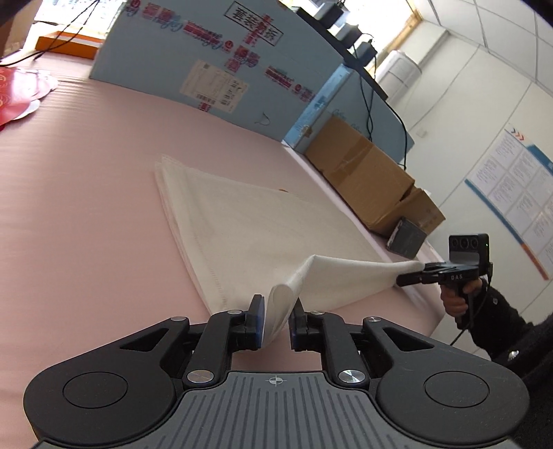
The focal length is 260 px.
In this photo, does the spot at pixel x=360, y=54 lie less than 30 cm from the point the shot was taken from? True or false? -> false
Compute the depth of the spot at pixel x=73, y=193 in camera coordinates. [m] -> Depth: 0.136 m.
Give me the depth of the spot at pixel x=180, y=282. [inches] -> Its depth is about 5.9 in.
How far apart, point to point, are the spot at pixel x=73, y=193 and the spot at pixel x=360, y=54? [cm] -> roughly 69.1 cm
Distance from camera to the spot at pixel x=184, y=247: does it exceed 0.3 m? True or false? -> false
